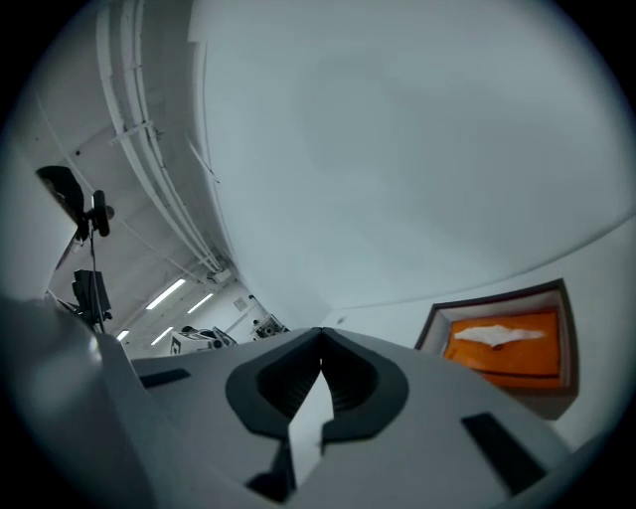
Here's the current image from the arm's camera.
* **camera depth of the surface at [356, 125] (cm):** 24.6
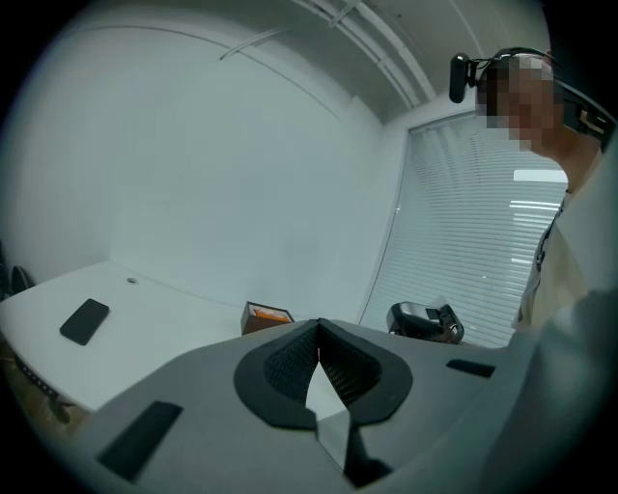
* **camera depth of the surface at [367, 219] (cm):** 98.7
